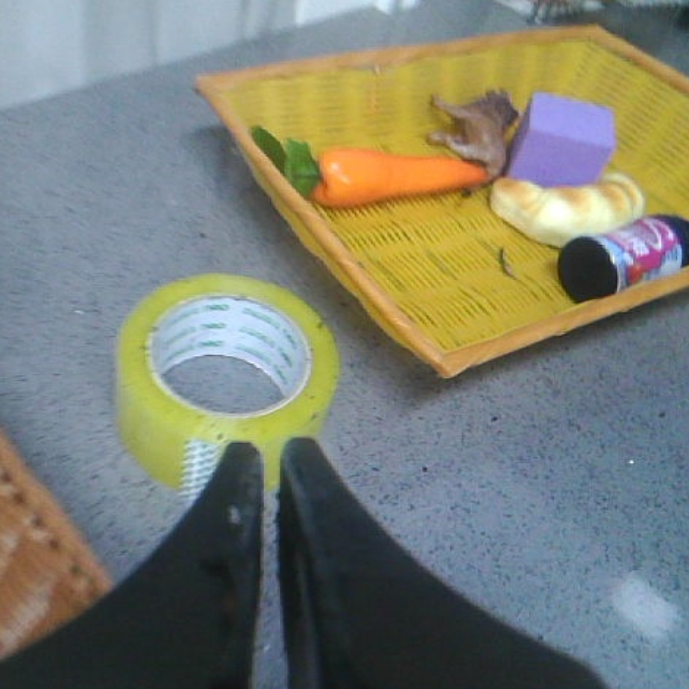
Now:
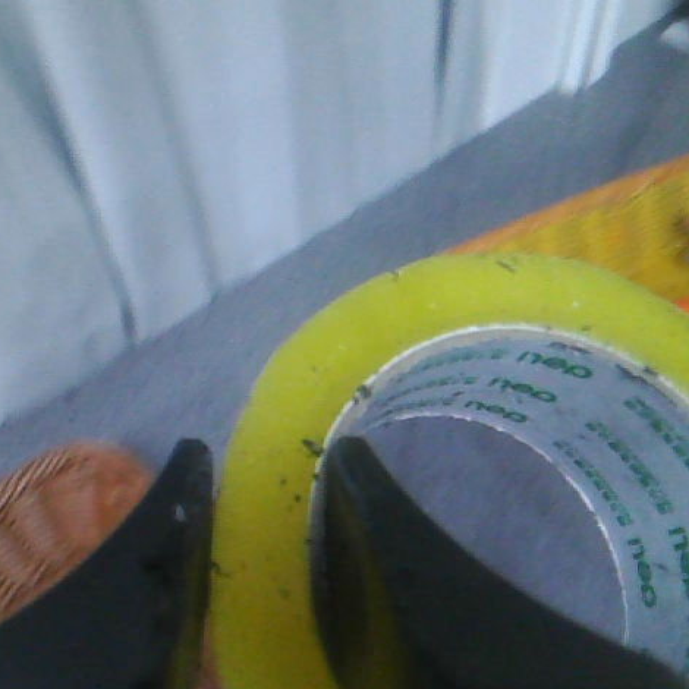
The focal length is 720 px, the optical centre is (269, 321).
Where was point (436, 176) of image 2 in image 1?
[235, 53]
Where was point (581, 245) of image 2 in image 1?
[341, 102]
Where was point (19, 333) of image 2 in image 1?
out of view
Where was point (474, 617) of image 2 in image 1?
on the gripper
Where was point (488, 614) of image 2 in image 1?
on the gripper
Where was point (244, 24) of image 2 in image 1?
out of view
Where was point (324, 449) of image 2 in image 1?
moved
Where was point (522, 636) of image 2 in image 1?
on the gripper
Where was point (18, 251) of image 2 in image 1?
out of view
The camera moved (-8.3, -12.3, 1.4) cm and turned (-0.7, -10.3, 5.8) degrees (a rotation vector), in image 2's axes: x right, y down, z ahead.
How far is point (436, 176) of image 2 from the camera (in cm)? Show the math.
Match in image 1: (235, 53)
Lens distortion: small
Without the rotation = (235, 53) rotated by (0.7, 10.3, -5.8) degrees = (337, 40)
Shift in y = 40 - 176 = -136 px
Pixels from centre = 40 - 321 = -281 px
Depth = (focal length * move down - pixels from centre * move ahead) / shift = (720 * (-12.3) - (-281) * 1.4) / (-136) = (-8856 - (-393.4)) / (-136) = -8462.6 / (-136) = 62.2 cm
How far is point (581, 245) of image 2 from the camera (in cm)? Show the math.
Match in image 1: (341, 102)
Lens distortion: small
Without the rotation = (341, 102) rotated by (0.7, 10.3, -5.8) degrees = (452, 72)
Shift in y = 72 - 245 = -173 px
Pixels from centre = 72 - 321 = -249 px
Depth = (focal length * move down - pixels from centre * move ahead) / shift = (720 * (-12.3) - (-249) * 1.4) / (-173) = (-8856 - (-348.6)) / (-173) = -8507.4 / (-173) = 49.2 cm
